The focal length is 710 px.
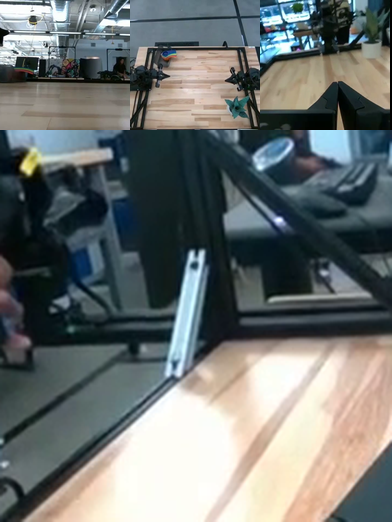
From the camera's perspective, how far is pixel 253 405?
63.1cm

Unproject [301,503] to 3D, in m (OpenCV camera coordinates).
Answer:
(0.069, 0.117, 0.460)

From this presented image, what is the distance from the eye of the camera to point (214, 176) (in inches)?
30.64

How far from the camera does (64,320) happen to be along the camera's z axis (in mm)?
915

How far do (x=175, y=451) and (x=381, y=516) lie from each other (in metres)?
0.503

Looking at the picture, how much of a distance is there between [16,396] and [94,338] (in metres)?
2.241

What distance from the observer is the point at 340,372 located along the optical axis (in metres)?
0.660

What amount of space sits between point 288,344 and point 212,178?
0.195m

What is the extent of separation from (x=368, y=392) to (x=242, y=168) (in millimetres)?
283

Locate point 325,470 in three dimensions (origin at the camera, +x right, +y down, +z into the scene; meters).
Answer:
(0.092, 0.103, 0.494)

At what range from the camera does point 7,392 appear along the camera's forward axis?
3.127 metres

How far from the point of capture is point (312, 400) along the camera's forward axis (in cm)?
61.1

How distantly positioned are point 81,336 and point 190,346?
0.198 metres

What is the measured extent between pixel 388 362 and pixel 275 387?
0.377 feet

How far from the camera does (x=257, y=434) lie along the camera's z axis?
1.870ft

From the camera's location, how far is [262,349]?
2.537ft

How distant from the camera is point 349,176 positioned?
135.0 centimetres

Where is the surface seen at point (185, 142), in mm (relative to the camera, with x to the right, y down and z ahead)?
(-6, -190, 761)
